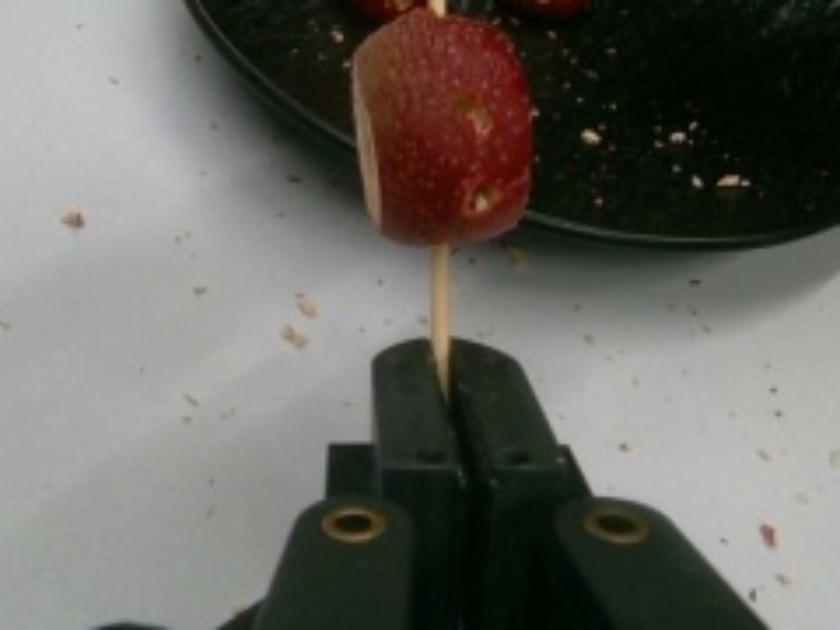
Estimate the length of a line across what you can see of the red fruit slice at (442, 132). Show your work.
True size ≈ 2.4 cm
Endpoints: (442, 19), (442, 243)
Size in pixels = 243 - 19 = 224 px
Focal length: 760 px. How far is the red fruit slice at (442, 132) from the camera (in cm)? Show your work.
Depth = focal length * true size / size in pixels = 760 * 2.4 / 224 = 8.1 cm
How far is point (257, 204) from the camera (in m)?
0.173
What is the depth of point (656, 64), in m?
0.215
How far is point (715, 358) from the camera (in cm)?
16.9
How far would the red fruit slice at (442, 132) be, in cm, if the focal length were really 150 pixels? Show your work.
Depth = focal length * true size / size in pixels = 150 * 2.4 / 224 = 1.6 cm
